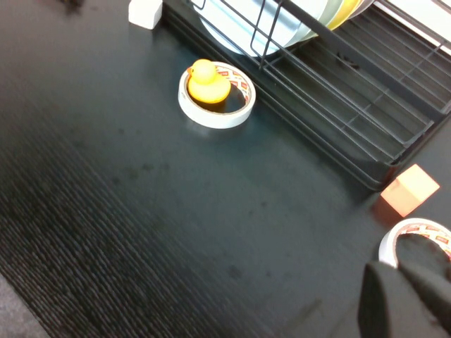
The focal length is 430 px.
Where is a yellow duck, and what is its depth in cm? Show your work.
Pixel: (208, 87)
Endpoints: (191, 66), (221, 101)
Apparent size = sqrt((221 - 191)^2 + (101 - 66)^2) = 46 px
Physical size: about 5.4 cm
Distance = focal length * physical size / apparent size = 430 * 5.4 / 46 = 50.5 cm
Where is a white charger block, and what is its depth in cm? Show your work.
Pixel: (144, 12)
Endpoints: (129, 14), (161, 14)
Apparent size = 161 - 129 = 32 px
Physical size: about 4.3 cm
Distance = focal length * physical size / apparent size = 430 * 4.3 / 32 = 57.8 cm
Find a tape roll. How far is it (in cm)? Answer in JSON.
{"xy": [206, 117], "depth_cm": 49.8}
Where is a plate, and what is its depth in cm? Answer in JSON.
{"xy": [215, 12], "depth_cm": 57.1}
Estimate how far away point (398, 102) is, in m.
0.57
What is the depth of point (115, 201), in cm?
42.7
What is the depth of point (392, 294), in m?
0.10
